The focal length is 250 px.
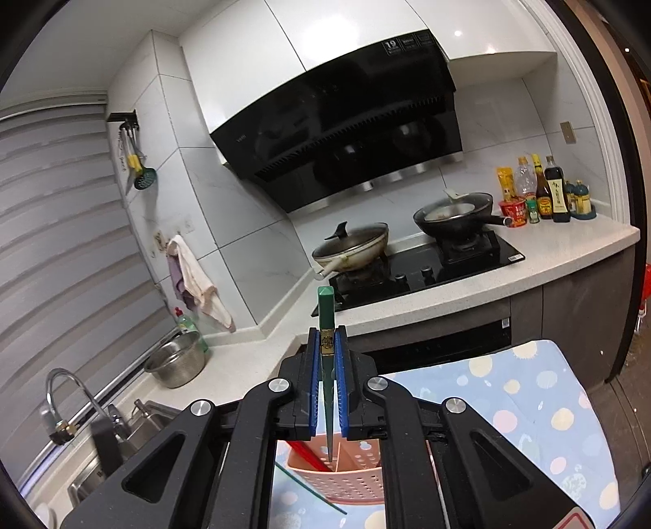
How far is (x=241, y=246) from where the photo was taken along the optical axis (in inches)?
35.35

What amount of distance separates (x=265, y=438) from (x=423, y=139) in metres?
1.081

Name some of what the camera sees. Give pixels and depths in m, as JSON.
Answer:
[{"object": "black range hood", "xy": [346, 118], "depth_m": 0.747}, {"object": "basket", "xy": [338, 476], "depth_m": 0.234}]

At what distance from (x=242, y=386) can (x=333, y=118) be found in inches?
35.19

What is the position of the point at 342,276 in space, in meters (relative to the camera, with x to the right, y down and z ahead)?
(0.065, 0.011, 1.044)

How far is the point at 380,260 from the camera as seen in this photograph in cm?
100.5

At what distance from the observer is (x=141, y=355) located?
2.621 ft

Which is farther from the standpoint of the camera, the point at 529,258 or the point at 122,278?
the point at 122,278

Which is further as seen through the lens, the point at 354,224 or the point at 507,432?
the point at 354,224

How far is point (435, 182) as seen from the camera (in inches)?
40.82

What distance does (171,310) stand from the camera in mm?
994

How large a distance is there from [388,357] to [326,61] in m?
0.982

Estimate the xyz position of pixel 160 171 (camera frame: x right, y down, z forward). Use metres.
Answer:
(-0.624, -0.384, 0.739)

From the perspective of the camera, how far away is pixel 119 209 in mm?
836

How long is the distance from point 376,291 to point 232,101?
2.970ft

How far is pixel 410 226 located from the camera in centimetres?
114.9

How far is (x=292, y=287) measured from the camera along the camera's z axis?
45.09 inches

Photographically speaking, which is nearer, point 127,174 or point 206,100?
point 127,174
